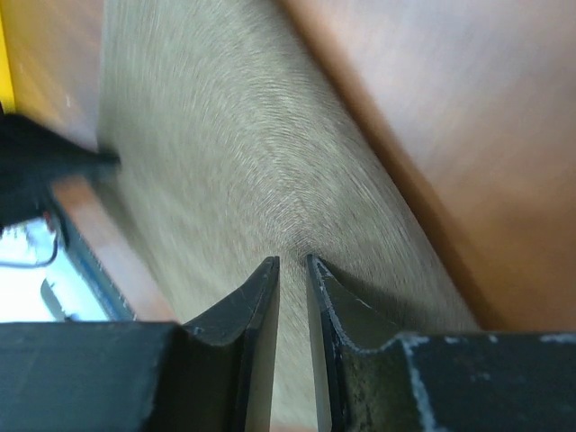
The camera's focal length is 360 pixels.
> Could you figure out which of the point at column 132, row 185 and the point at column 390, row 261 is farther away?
point at column 132, row 185
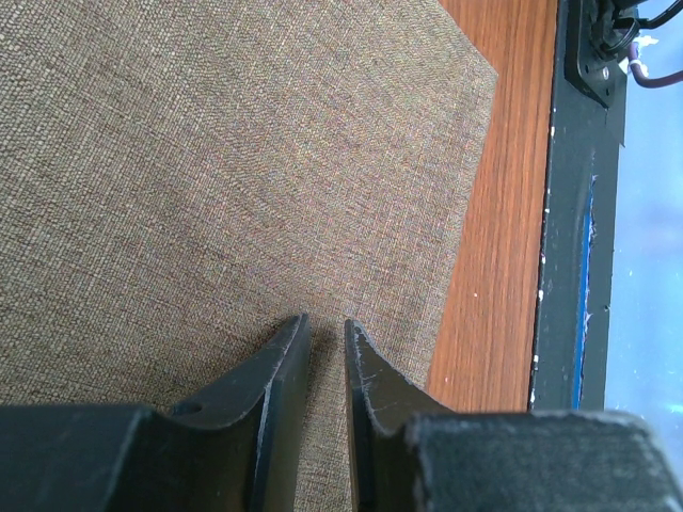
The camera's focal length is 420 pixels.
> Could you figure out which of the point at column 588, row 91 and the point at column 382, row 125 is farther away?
point at column 588, row 91
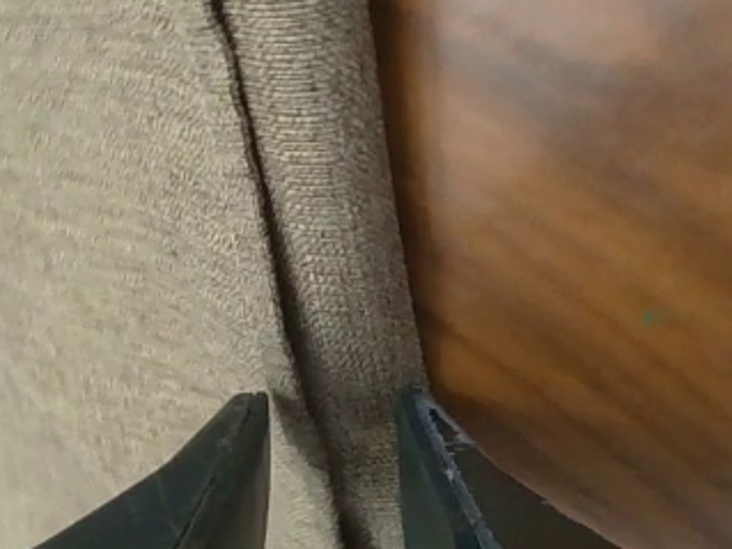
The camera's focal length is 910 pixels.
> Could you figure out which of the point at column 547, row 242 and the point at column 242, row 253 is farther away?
point at column 242, row 253
